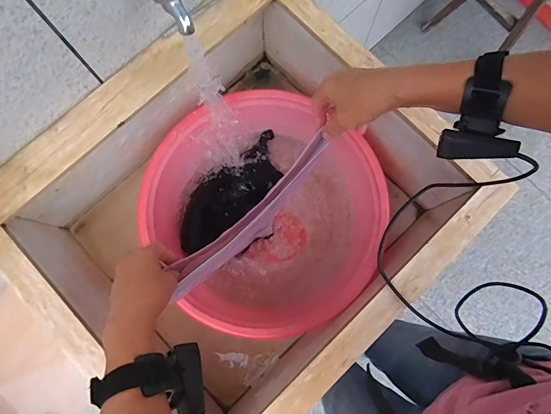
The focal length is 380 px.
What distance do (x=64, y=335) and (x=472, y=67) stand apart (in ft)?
1.847

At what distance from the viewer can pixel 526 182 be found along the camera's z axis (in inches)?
54.54

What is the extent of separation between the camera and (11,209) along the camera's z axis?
52.3cm

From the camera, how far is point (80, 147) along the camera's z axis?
1.768ft

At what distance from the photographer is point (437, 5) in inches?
63.72

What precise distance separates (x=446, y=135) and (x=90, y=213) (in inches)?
24.91

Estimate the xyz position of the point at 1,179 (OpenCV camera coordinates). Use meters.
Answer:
(-0.383, -0.038, 0.528)

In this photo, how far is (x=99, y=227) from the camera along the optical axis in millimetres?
736

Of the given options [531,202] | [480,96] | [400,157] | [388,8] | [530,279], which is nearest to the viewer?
[480,96]

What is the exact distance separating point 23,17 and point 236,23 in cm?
28.5

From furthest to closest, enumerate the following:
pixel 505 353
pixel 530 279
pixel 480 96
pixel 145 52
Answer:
pixel 530 279
pixel 145 52
pixel 505 353
pixel 480 96

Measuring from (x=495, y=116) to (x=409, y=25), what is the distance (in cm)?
125.2

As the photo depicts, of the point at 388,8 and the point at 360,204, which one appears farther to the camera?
the point at 388,8

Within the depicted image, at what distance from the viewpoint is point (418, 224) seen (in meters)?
0.734

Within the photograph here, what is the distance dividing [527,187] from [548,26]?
63.3 centimetres

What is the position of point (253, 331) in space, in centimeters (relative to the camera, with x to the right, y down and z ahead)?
(-3.4, 18.8, 57.2)

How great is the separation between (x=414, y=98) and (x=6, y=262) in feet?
1.808

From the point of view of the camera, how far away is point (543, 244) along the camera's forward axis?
132.2 centimetres

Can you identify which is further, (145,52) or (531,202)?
(531,202)

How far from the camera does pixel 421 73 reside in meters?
0.365

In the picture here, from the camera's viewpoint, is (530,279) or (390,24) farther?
(390,24)

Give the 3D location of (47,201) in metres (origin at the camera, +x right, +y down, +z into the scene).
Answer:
(-0.369, -0.008, 0.614)

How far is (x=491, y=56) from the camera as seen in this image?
353mm
